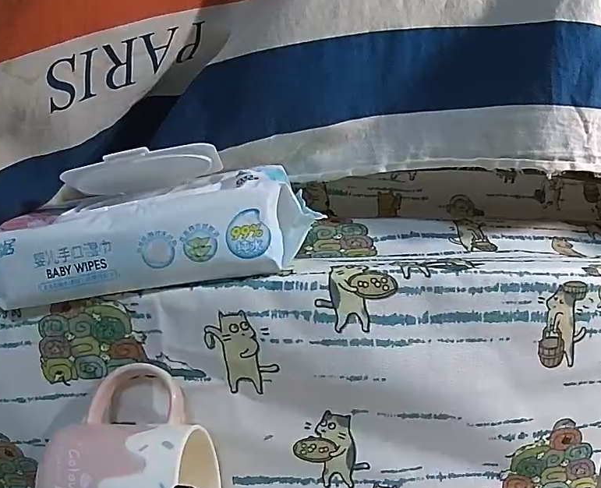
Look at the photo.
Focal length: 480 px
Q: What's the range from the camera to the striped hanging cloth at (x=414, y=25)? I need it in cm.
A: 31.0 cm
Q: Please report the distance between the lens and point (x=225, y=138). I need it in cm.
A: 33.7 cm
Q: Point (x=543, y=15) — depth? I need it in cm.
A: 28.2 cm
